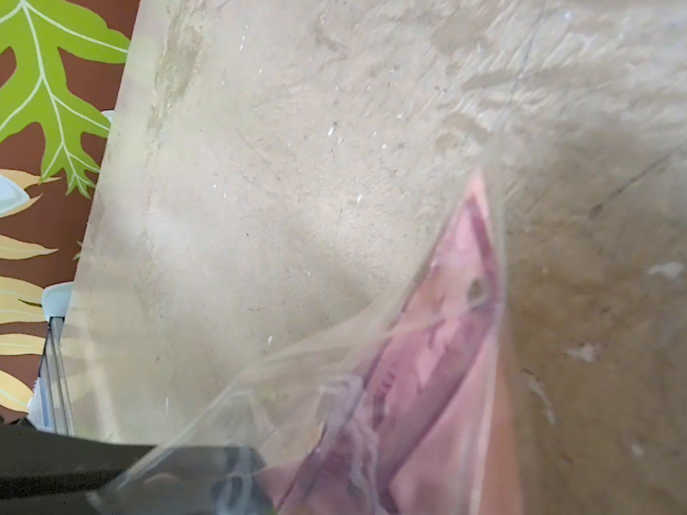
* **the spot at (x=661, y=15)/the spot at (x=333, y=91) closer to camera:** The spot at (x=661, y=15).
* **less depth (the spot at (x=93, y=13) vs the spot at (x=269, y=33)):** The spot at (x=269, y=33).
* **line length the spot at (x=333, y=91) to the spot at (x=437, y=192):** 67 mm.
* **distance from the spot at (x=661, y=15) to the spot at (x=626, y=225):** 38 mm.
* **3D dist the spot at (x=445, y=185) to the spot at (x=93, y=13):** 459 mm.
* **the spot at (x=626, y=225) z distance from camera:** 94 mm.
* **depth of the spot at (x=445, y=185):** 129 mm.
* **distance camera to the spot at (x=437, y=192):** 130 mm.
